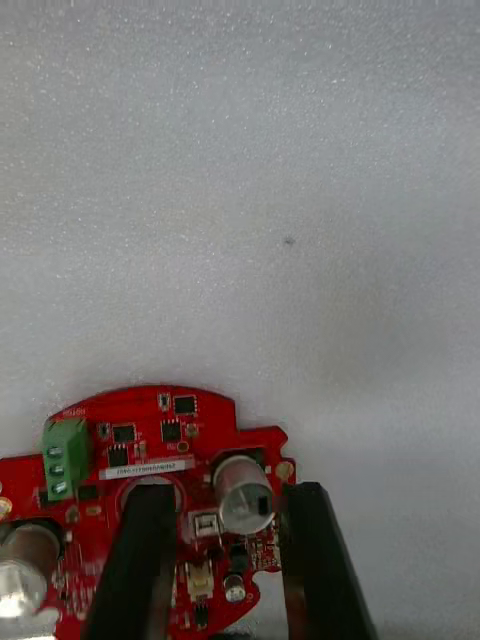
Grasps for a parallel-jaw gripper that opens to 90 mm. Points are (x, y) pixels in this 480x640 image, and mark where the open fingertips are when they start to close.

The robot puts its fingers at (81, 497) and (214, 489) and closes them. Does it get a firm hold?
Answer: No

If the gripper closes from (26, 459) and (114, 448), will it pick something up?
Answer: Yes

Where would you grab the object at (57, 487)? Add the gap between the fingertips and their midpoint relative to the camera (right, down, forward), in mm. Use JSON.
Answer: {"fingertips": [[10, 458], [128, 446]], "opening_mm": 33, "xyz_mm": [-46, 41, 113]}

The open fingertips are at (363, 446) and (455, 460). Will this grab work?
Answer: No

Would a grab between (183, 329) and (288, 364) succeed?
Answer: No

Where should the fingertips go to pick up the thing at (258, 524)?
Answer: [[178, 499], [300, 465]]

